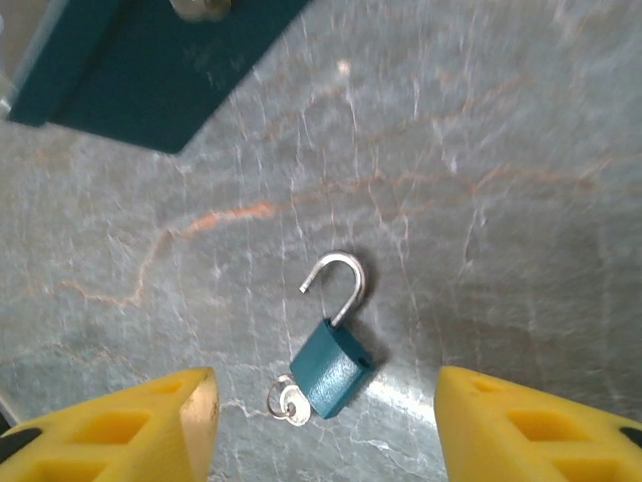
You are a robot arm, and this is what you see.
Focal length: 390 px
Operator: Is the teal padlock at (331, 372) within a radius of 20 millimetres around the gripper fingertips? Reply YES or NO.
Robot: NO
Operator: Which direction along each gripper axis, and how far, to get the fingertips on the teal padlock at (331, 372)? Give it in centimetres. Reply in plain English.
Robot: The TCP reaches the teal padlock at (331, 372) after a tool-frame translation of 0.2 centimetres right, 2.5 centimetres down and 3.0 centimetres forward.
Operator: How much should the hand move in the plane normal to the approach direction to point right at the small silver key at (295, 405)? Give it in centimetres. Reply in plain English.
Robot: To center the small silver key at (295, 405) on the tool axis, the gripper moves 1.2 centimetres left and 5.0 centimetres down.
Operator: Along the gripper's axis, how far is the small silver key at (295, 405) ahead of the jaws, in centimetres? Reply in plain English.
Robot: Ignoring sideways offset, the small silver key at (295, 405) is ahead of the fingertips along the gripper's pointing direction by 3.8 centimetres.
